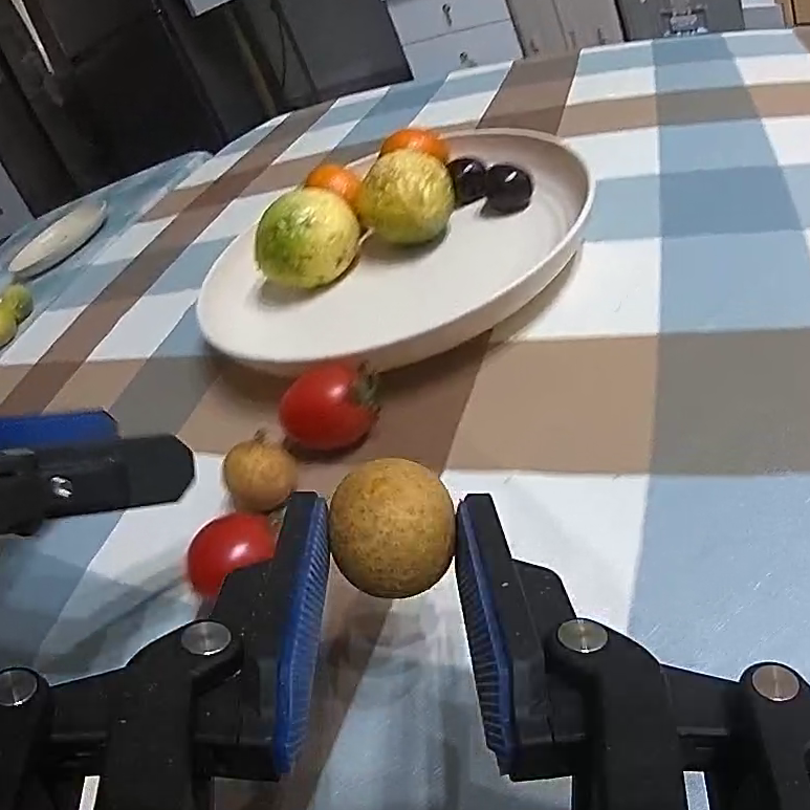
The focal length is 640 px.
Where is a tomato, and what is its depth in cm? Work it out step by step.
Pixel: (325, 408)
Opposite edges: (279, 418), (375, 402)
Size in pixels = sqrt((375 - 279)**2 + (418 - 402)**2) = 97 px
Actual size ~ 3.5 cm
Depth = focal length * actual size / size in pixels = 640 * 3.5 / 97 = 23.1 cm
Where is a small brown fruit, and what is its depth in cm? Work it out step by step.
Pixel: (260, 471)
Opposite edges: (232, 500), (284, 448)
Size in pixels = sqrt((284 - 232)**2 + (500 - 448)**2) = 74 px
Actual size ~ 2.5 cm
Depth = focal length * actual size / size in pixels = 640 * 2.5 / 74 = 21.6 cm
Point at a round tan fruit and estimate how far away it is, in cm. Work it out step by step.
Pixel: (391, 526)
Opposite edges: (390, 458), (394, 598)
Size in pixels = sqrt((394 - 390)**2 + (598 - 458)**2) = 140 px
Actual size ~ 2.8 cm
Depth = focal length * actual size / size in pixels = 640 * 2.8 / 140 = 12.8 cm
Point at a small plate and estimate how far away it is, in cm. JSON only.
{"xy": [61, 243], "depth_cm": 92.6}
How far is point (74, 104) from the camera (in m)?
2.224
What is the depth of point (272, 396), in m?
0.270
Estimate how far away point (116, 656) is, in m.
0.186
